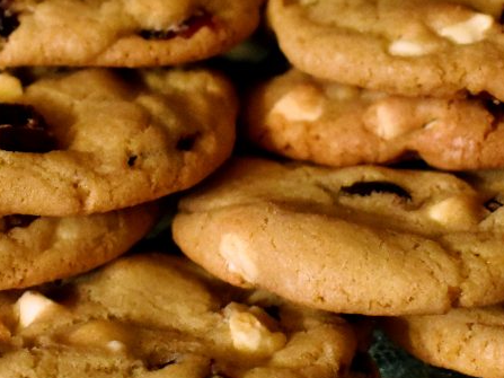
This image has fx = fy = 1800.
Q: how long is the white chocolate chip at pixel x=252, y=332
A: 12 millimetres
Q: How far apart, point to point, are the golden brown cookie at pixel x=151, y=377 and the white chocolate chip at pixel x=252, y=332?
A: 20 millimetres
